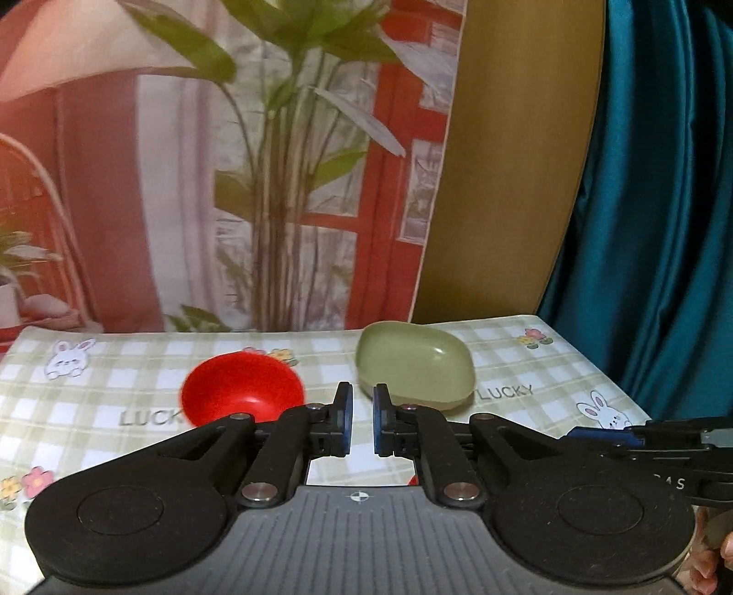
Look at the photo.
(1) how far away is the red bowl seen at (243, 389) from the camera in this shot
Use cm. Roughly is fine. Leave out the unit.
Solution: 34
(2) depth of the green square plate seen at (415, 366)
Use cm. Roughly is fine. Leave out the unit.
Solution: 44
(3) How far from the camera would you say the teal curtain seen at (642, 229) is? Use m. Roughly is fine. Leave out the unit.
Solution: 0.44
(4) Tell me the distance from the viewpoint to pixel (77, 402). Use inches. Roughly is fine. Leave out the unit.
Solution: 11
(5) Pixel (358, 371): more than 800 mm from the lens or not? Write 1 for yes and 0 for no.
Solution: 0
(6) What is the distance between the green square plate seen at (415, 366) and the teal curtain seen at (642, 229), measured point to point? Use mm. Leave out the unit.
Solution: 476
